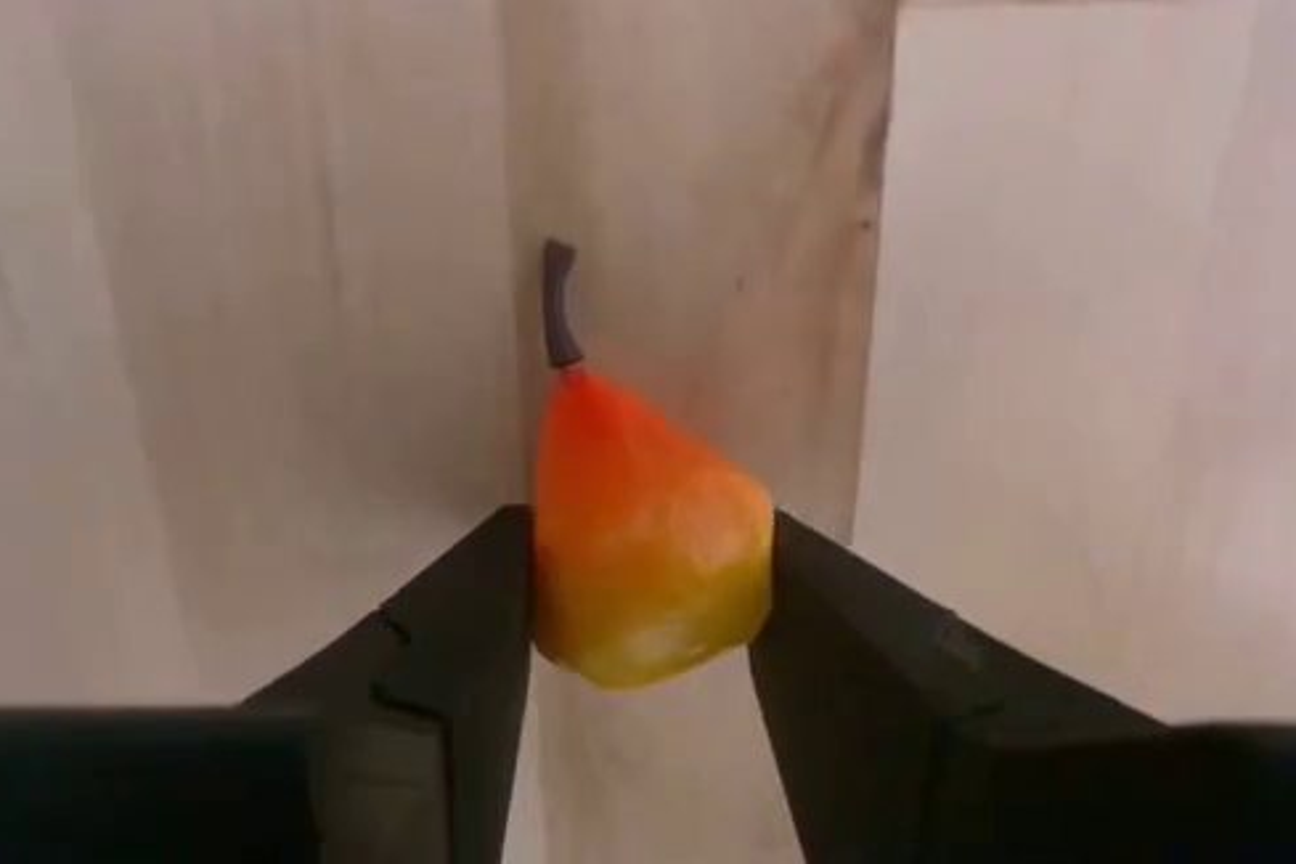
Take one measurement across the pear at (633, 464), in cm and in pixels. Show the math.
Physical size ≈ 2.4 cm
Opposite edges: (536, 462), (740, 468)
Apparent size = √((740 - 536)² + (468 - 462)²) = 204 px
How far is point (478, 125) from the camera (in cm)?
9.8
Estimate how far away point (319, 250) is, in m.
0.101
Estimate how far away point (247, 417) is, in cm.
10.6
